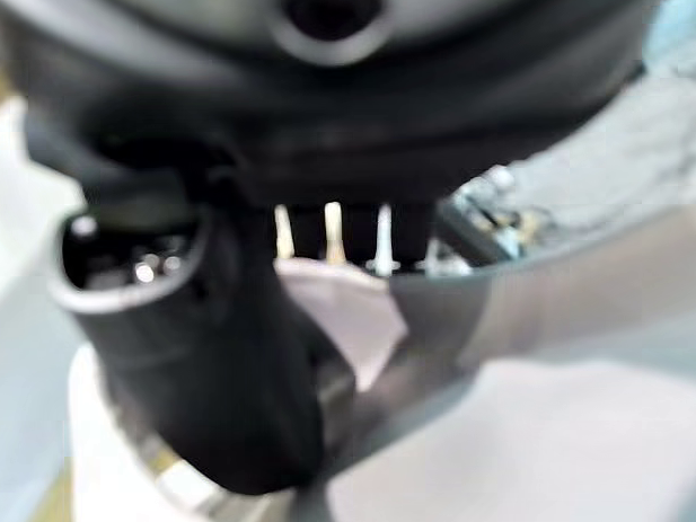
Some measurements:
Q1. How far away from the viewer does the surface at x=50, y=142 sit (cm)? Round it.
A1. About 5 cm.

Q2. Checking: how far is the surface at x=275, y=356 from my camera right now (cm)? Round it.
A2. 7 cm, roughly.

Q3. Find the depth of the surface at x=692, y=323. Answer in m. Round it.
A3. It's roughly 0.09 m from the lens.

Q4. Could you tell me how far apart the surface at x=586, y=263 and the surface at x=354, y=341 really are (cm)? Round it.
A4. That's roughly 8 cm.

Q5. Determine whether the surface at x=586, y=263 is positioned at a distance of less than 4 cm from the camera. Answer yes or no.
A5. no

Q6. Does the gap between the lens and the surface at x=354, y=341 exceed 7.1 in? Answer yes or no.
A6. no

